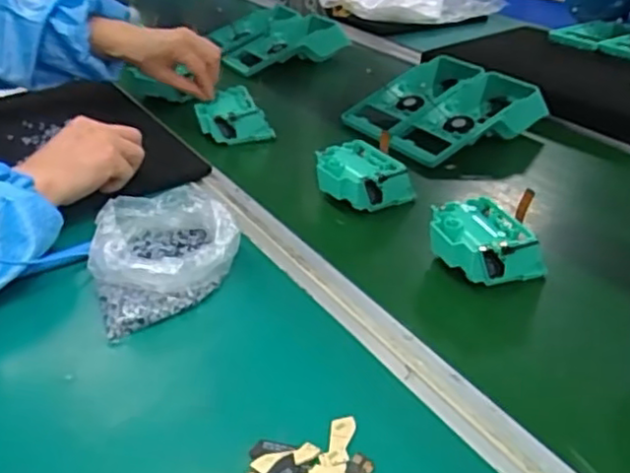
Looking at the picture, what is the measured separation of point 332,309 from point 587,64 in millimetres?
647

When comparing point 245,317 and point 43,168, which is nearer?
point 245,317

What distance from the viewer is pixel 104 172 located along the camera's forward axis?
58.9cm

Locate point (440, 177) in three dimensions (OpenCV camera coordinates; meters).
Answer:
(0.131, -0.061, 0.691)

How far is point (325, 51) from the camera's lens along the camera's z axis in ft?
3.398

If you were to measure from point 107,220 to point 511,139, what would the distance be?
470 mm

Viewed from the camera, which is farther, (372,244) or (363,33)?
(363,33)

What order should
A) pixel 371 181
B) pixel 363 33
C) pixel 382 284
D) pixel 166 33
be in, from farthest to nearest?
pixel 363 33 → pixel 166 33 → pixel 371 181 → pixel 382 284

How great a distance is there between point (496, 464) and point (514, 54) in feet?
2.474

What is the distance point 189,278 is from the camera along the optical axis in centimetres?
49.1

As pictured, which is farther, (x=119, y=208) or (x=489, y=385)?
(x=119, y=208)

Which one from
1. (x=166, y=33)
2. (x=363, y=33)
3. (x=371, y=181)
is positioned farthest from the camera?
(x=363, y=33)

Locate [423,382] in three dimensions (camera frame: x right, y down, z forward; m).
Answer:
(0.070, 0.094, 0.426)

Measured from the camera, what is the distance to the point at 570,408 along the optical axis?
1.351 ft

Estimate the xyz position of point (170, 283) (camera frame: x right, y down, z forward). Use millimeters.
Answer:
(-105, 34, 488)

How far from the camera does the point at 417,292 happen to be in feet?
1.725

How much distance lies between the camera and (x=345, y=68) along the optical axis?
103.9 cm

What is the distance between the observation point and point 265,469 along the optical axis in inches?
14.33

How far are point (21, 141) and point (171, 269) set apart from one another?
1.204ft

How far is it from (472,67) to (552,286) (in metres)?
0.387

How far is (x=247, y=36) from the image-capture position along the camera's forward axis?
3.553ft

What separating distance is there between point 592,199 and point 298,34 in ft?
1.850

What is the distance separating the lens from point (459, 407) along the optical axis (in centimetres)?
40.5
